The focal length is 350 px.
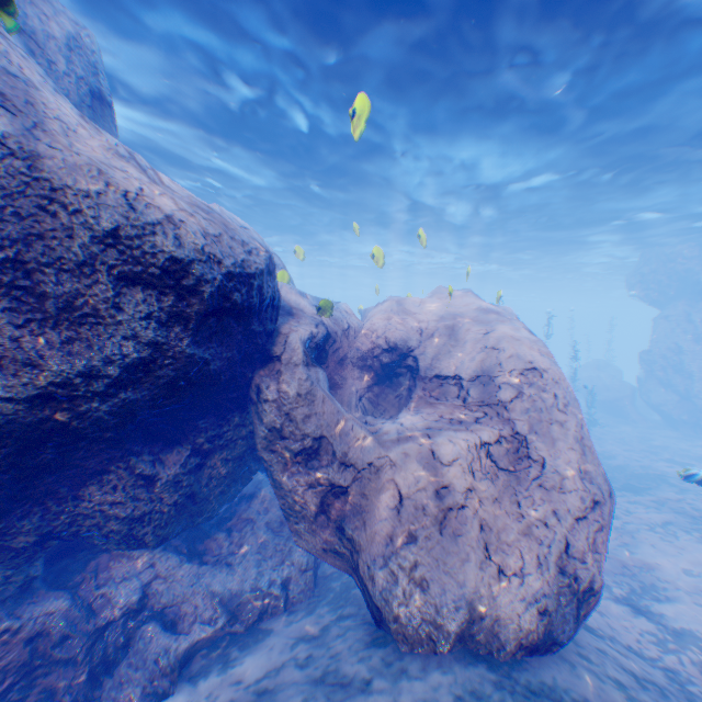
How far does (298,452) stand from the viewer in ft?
19.5

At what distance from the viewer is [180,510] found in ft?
19.0

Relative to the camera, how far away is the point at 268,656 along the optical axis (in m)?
5.15

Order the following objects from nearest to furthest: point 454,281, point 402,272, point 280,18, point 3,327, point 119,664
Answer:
point 3,327 < point 119,664 < point 280,18 < point 402,272 < point 454,281

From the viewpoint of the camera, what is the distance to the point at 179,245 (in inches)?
154

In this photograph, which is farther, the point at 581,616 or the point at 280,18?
the point at 280,18

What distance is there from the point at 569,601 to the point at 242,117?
15198 mm

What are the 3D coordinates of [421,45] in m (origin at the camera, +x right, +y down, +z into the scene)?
(1.74, -7.50, 8.62)

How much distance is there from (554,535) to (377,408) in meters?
4.01

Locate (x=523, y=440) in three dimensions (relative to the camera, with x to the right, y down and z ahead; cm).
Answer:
(292, 151, 594)

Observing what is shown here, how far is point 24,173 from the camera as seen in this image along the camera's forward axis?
337 cm

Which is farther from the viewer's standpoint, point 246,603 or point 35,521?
point 246,603

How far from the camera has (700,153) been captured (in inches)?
502

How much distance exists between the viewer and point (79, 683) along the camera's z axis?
521 cm

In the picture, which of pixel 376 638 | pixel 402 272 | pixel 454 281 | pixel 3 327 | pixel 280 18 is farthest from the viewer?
pixel 454 281

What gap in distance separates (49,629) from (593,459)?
29.1ft

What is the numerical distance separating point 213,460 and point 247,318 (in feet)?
8.99

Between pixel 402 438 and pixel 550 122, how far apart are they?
39.0 ft

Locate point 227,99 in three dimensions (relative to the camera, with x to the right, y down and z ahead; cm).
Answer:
(-392, -799, 1114)

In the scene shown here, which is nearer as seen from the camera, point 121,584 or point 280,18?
point 121,584

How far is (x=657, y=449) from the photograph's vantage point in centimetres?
1922

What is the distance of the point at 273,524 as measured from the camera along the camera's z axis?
25.3 ft

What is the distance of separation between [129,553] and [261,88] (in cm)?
1227
